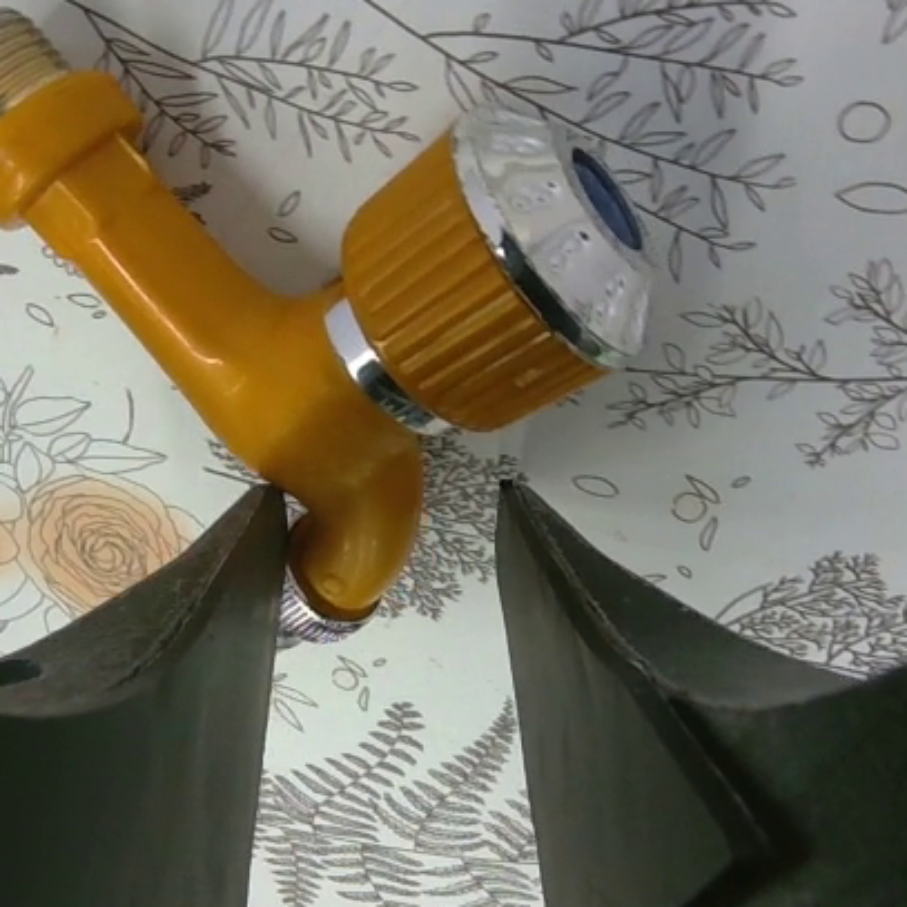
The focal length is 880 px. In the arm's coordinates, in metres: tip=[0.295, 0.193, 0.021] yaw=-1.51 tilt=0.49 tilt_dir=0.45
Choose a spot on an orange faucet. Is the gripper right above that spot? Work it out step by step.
Orange faucet: pixel (491, 290)
Spot straight below the gripper: (389, 507)
Offset right in the image ≈ 0.018 m
Offset up in the image ≈ 0.048 m
Image right, in the arm's axes = (cos(yaw), sin(yaw)) = (cos(-1.51), sin(-1.51)) = (0.061, -0.998)
Image up, in the arm's axes = (-sin(yaw), cos(yaw)) = (0.998, 0.061)
Move = offset right × image right + offset up × image up = 0.018 × (0.061, -0.998) + 0.048 × (0.998, 0.061) = (0.049, -0.015) m
New position = tip + move = (0.295, 0.193) + (0.049, -0.015) = (0.344, 0.178) m
Distance to move = √(0.049² + (-0.015)²) = 0.051 m
Lined up (within 0.02 m)? 0.051 ≥ 0.02, so no
